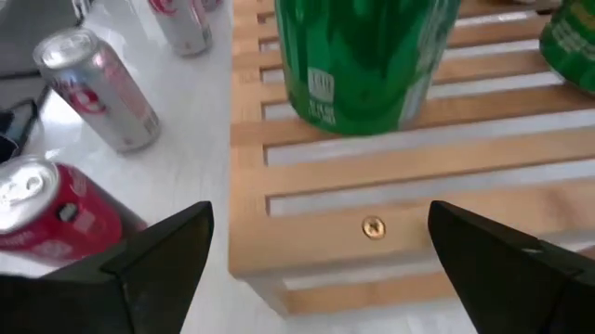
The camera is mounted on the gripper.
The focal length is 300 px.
Prompt: Based on the wrist camera, what up or down move of the end effector aligns it with the red Zero can located at [65, 221], in centimeters? Tell me briefly.
Response: Moving 4.4 cm down aligns it.

Prompt: In which lateral direction, left or right, does the red Zero can located at [65, 221] sit relative to the gripper? Tell me briefly.
Response: Left, I think.

Prompt: How much reach is still needed along the approach axis to get level with the red Zero can located at [65, 221], in centimeters? Tell me briefly.
Response: Something like 7.3 cm.

